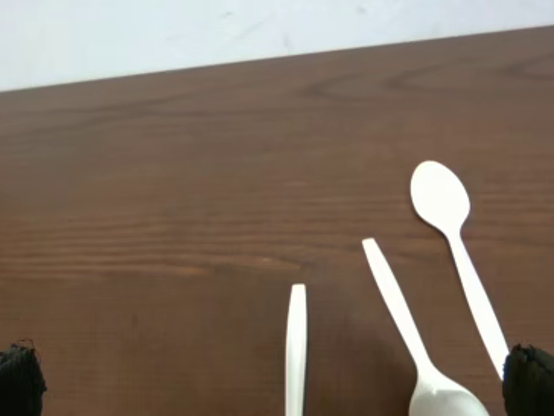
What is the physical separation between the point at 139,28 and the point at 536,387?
571 millimetres

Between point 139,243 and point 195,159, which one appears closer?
point 139,243

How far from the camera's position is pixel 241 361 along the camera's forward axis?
0.915 feet

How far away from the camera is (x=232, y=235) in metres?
0.36

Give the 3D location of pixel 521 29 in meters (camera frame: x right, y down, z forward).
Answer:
(0.273, -0.200, 0.552)

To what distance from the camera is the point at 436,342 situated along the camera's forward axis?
0.891ft

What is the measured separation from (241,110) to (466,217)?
10.13 inches

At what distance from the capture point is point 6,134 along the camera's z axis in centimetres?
54.2

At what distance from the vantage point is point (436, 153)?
403 millimetres

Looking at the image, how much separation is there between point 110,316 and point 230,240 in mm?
96

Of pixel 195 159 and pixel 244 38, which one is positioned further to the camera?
pixel 244 38

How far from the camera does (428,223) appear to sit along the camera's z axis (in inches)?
13.47

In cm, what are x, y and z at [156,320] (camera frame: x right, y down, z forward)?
(-7.6, 7.1, 31.1)

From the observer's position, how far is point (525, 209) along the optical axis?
1.115 ft

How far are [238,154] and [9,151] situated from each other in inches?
10.09

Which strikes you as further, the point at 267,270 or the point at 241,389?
the point at 267,270

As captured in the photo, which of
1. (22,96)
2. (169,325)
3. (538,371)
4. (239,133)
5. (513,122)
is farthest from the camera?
(22,96)

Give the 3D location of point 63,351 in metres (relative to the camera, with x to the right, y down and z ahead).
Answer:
(-0.132, 0.088, 0.302)

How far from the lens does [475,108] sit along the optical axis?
1.460 ft

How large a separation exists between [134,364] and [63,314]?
0.07 meters

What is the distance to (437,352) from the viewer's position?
26.7 cm

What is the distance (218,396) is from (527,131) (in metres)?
0.32

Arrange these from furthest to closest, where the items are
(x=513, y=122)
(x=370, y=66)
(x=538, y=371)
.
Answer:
(x=370, y=66)
(x=513, y=122)
(x=538, y=371)
